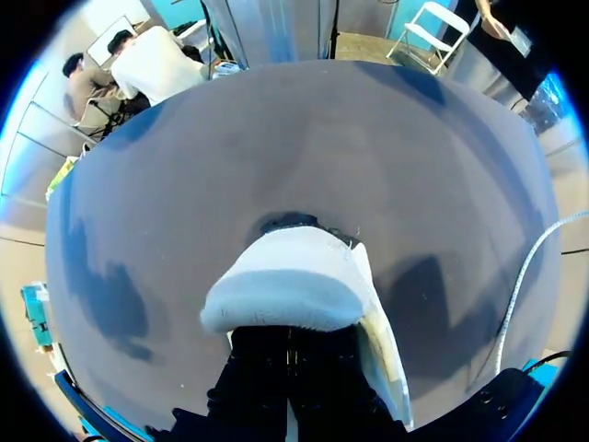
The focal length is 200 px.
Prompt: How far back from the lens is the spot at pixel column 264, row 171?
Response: 7 in

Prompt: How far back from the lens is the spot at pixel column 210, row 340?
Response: 6 in

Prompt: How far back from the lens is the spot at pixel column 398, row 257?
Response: 6 in

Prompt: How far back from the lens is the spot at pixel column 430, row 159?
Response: 6 in

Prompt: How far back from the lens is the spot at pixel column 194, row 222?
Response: 7 in

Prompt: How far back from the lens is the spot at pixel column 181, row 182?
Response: 7 in

